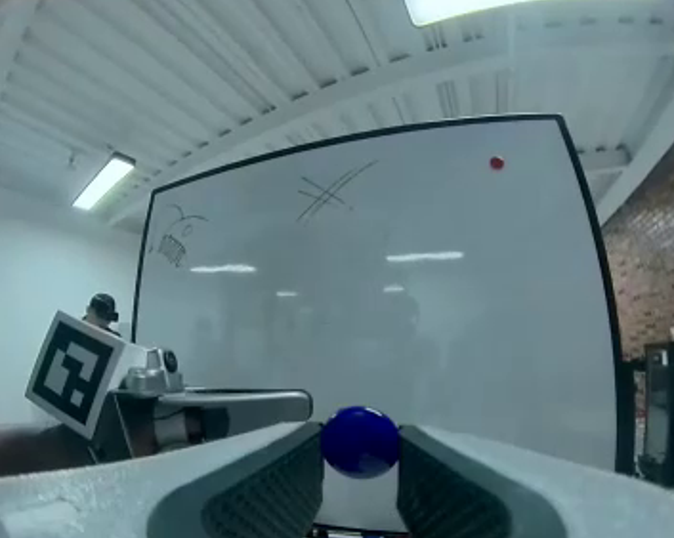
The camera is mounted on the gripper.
Estimate how far from the lens the red magnet at x=495, y=165 is.

Looks like 54.8 cm.

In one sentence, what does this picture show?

A gripper holds a round blue object between its two jaws in front of a large whiteboard.

What depth would a depth sensor at the camera report for the small blue round magnet at x=361, y=441?

About 9.5 cm from the camera.

distance from camera to point x=371, y=334?

54.6 cm, roughly.

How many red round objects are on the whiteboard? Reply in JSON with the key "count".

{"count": 1}

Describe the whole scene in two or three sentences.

A large black-framed whiteboard with a few dark marker scribbles and a red dot-like object on it fills most of the view, under a white ceiling with lights. In the foreground, a gripper with dark ridged fingers holds a shiny blue round object. On the left are a square black-and-white marker tag and a person in a dark cap, and a brick wall is visible on the right.

